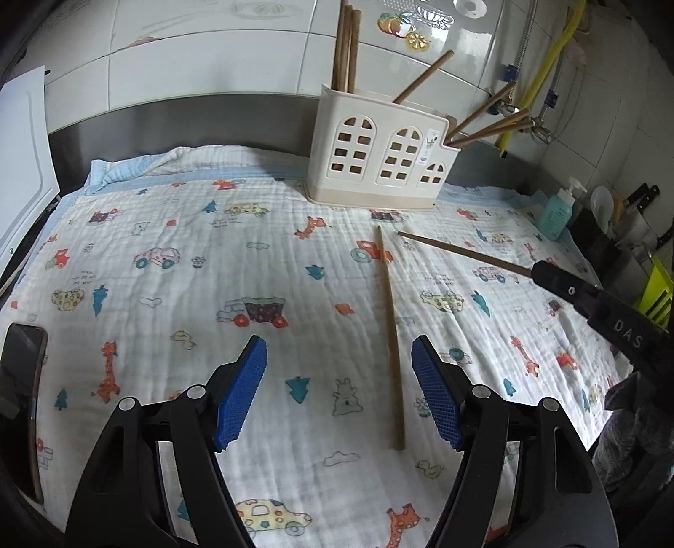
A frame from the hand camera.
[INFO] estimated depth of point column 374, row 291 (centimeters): 23.1
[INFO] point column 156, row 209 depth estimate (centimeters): 24.7
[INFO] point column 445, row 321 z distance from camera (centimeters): 22.1
